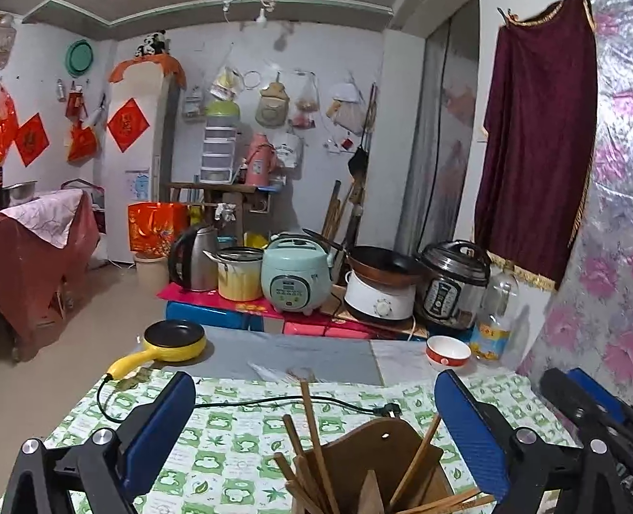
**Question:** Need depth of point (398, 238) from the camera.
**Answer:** Approximately 225.2 centimetres.

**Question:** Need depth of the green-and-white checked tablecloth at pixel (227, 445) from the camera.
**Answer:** Approximately 36.5 centimetres.

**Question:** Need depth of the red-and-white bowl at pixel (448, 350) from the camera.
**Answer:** Approximately 66.2 centimetres.

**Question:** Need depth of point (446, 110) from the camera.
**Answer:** Approximately 200.2 centimetres.

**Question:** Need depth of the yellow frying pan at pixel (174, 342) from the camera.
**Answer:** Approximately 58.1 centimetres.

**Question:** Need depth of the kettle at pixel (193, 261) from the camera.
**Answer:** Approximately 93.0 centimetres.

